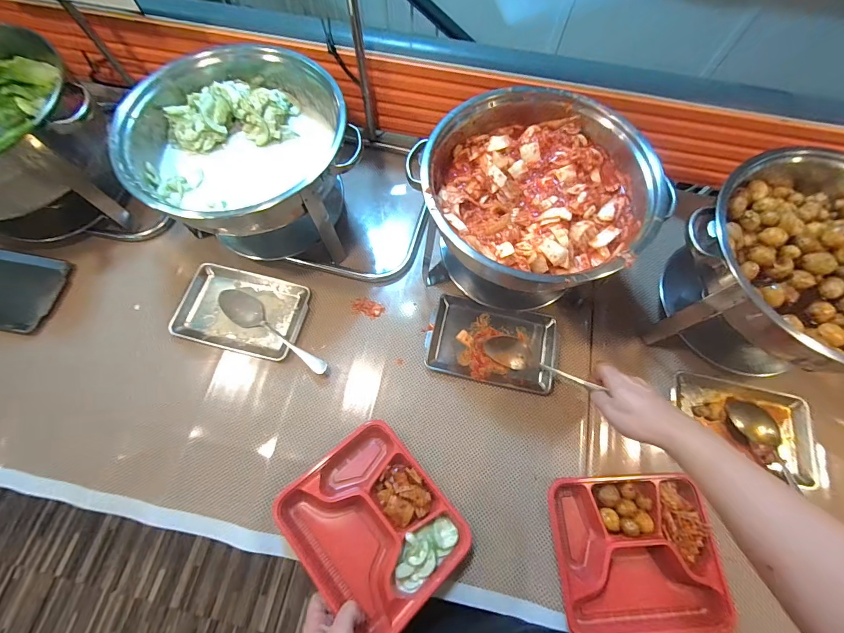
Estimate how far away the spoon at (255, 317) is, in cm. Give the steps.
Opposite edges: (218, 296), (328, 365)
Actual size across the line of sight ≈ 21.8 cm
Size in pixels = sqrt((328 - 218)^2 + (365 - 296)^2) = 130 px
Focal length ≈ 360 px
Depth = focal length * actual size / size in pixels = 360 * 21.8 / 130 = 60.4 cm
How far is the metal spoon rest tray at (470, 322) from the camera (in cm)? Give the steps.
Opposite edges: (431, 331), (556, 357)
Actual size across the line of sight ≈ 21.7 cm
Size in pixels = sqrt((556 - 431)^2 + (357 - 331)^2) = 128 px
Depth = focal length * actual size / size in pixels = 360 * 21.7 / 128 = 61.0 cm
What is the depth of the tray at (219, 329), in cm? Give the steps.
Opposite edges: (182, 296), (303, 326)
Actual size across the line of sight ≈ 21.8 cm
Size in pixels = sqrt((303 - 182)^2 + (326 - 296)^2) = 125 px
Depth = focal length * actual size / size in pixels = 360 * 21.8 / 125 = 62.8 cm
